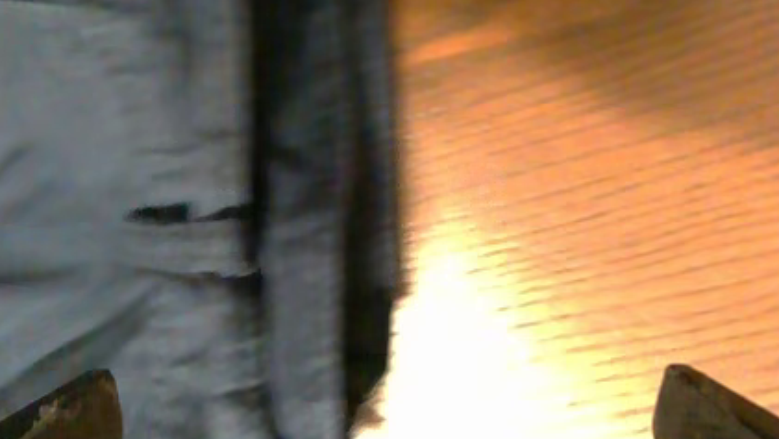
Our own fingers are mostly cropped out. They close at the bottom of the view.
Measured at the fingertips, my distance to the garment at column 98, row 30 is 0.148 m.
